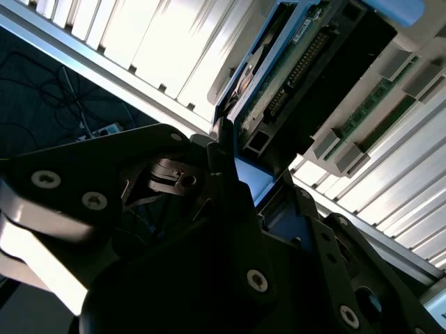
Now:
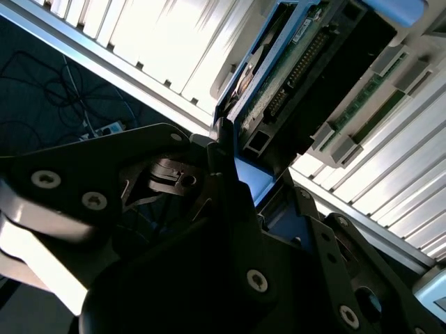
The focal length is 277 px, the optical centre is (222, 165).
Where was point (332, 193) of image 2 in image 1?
[336, 202]
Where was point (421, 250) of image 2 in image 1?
[429, 261]
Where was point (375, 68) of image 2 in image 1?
[384, 72]
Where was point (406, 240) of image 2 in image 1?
[413, 251]
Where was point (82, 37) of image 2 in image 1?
[71, 39]
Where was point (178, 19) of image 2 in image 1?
[173, 20]
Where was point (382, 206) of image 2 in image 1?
[388, 216]
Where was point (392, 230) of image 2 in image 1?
[399, 241]
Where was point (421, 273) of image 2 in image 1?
[429, 284]
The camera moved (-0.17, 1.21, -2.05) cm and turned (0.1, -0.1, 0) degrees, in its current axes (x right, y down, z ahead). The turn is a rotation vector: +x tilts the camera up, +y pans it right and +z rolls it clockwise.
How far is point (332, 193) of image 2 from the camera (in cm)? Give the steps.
Match in image 1: (336, 202)
Lens distortion: small
Corrected for the turn = (336, 202) rotated by (-0.1, 0.1, 0) degrees = (337, 203)
Parallax in y = 203 - 193 = 10 px
Pixels from centre = 203 - 165 = 38 px
Depth = (focal length * move down - pixels from centre * move ahead) / parallax = (277 * 1.21 - 38 * (-2.05)) / 10 = (335.17 - (-77.9)) / 10 = 413.07 / 10 = 41.3 cm
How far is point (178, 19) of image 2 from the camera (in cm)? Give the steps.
Match in image 1: (173, 20)
Lens distortion: small
Corrected for the turn = (173, 20) rotated by (-0.1, 0.1, 0) degrees = (174, 21)
Parallax in x = 174 - 178 = -4 px, too small to triangulate
Estimated depth: about 31.2 cm
